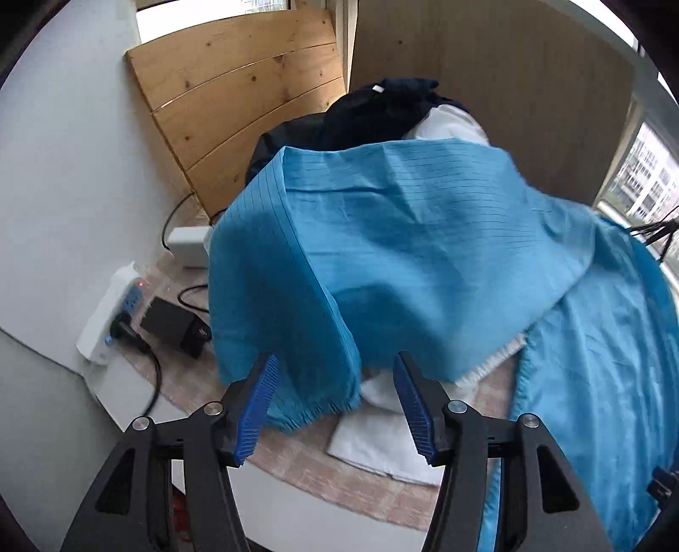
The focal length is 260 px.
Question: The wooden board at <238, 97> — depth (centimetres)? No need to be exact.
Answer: 28 centimetres.

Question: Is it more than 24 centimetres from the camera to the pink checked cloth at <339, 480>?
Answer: No.

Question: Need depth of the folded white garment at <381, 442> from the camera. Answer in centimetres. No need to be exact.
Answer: 17 centimetres.

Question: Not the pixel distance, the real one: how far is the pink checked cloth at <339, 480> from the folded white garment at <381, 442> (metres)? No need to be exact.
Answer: 0.04 metres.

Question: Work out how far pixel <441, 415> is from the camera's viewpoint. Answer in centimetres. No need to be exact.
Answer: 7 centimetres.

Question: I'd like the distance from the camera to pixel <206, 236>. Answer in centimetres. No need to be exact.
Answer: 24 centimetres.

